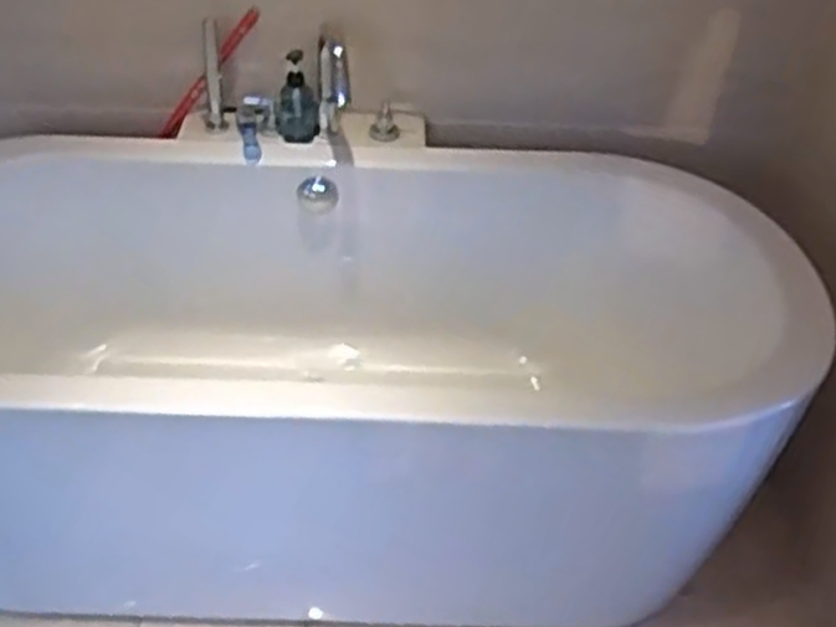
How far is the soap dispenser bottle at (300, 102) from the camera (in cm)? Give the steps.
Edge pixels: (297, 49), (297, 143)
True size: about 18.5 cm
Size in the image = 143 - 49 = 94 px
Focal length: about 930 px
Distance from the camera = focal length * true size / size in the image = 930 * 18.5 / 94 = 183.0 cm
